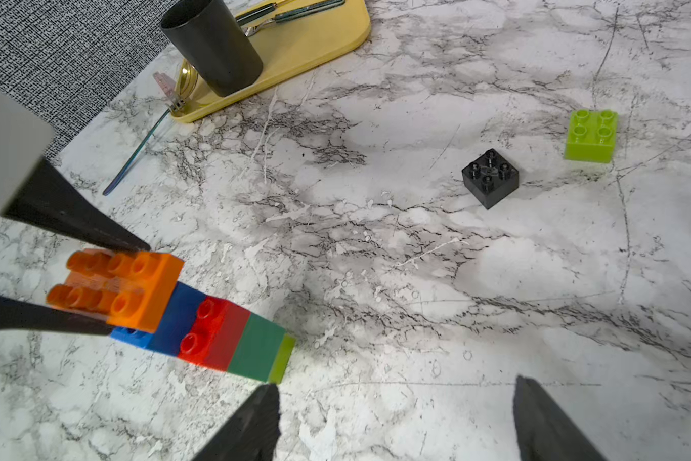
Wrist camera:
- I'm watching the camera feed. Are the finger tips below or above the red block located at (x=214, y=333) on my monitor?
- The finger tips appear below the red block located at (x=214, y=333) in the photo.
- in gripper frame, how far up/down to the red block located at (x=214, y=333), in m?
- It's 0.044 m down in the gripper's frame.
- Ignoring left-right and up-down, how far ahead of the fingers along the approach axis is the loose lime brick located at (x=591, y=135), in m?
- About 0.192 m, forward only.
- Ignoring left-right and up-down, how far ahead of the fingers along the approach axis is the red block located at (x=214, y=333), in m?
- About 0.069 m, forward only.
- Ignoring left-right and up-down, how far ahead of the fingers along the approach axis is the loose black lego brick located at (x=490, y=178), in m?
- About 0.181 m, forward only.
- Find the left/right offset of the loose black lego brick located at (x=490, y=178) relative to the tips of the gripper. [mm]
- My estimate is 72 mm to the right.
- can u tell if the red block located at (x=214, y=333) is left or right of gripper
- Left.
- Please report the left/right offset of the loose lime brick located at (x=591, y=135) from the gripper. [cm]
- That's 14.7 cm to the right.
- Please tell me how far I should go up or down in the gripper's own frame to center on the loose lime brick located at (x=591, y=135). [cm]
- Shift 2.1 cm up.
